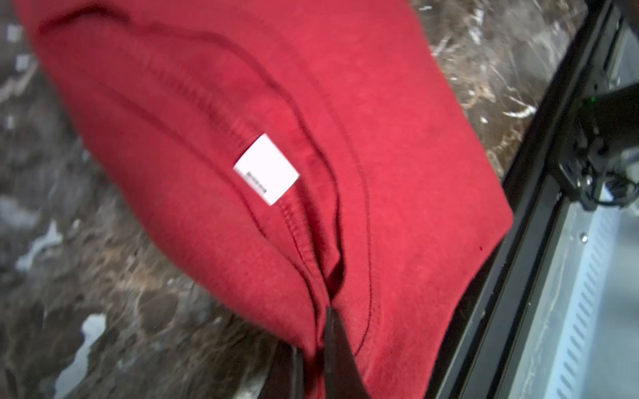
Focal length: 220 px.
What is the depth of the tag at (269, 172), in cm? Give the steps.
Physical size ≈ 2.5 cm
Endpoints: (247, 149), (287, 190)
Size in pixels = √((287 - 247)² + (190 - 149)²) = 57 px
Distance from the camera = focal length × physical size / size in pixels = 220 × 2.5 / 57 = 9.6 cm
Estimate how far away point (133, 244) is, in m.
0.100
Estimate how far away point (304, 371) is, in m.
0.078
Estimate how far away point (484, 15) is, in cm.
23.3
